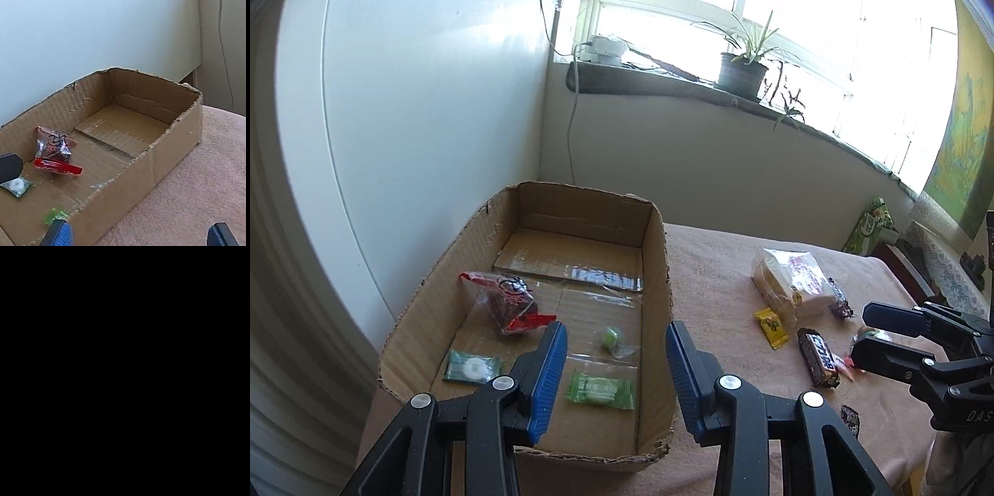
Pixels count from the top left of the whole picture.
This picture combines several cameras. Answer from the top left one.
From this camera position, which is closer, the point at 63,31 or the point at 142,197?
the point at 142,197

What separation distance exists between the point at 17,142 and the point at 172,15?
473mm

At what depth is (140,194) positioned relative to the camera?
0.26m

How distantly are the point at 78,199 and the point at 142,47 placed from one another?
390 mm

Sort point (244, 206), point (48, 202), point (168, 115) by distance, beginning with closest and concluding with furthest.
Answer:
point (244, 206) < point (48, 202) < point (168, 115)

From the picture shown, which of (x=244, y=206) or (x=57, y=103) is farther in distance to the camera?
(x=57, y=103)

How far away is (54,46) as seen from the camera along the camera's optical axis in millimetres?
407

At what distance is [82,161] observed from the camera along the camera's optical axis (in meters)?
0.33

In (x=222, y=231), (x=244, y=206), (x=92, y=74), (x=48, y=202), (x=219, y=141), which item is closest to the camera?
(x=222, y=231)

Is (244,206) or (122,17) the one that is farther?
(122,17)

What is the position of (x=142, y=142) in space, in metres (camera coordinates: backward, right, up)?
(-0.337, 0.023, -0.024)

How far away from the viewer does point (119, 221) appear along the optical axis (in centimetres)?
25.7

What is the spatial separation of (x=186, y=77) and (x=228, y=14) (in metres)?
0.23

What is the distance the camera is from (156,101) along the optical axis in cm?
36.9

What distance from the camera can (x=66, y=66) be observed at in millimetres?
435

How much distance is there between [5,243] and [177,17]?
609 mm

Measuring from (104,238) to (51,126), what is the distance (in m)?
0.18

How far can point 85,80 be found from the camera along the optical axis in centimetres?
39.1

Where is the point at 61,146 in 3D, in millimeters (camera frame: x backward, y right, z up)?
(-306, -69, -25)

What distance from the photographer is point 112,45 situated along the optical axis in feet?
1.66

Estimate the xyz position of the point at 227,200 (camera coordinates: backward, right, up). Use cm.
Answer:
(-25.4, 10.3, -7.5)

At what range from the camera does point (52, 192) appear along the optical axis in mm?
294

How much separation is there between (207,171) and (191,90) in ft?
0.31
